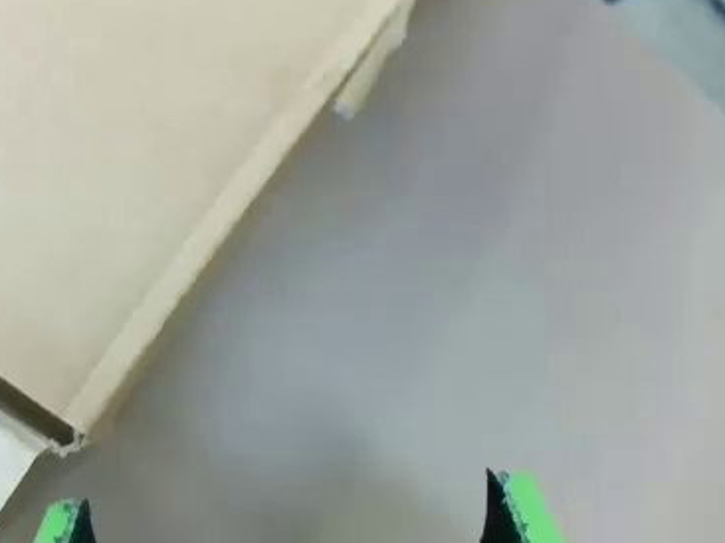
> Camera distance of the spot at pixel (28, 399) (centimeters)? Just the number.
12.6
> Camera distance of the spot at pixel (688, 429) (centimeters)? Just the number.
28.9
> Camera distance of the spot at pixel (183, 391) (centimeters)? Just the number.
23.8
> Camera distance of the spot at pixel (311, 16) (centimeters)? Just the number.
15.7
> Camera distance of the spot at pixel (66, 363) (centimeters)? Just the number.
12.9
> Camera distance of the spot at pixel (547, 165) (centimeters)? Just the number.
29.4
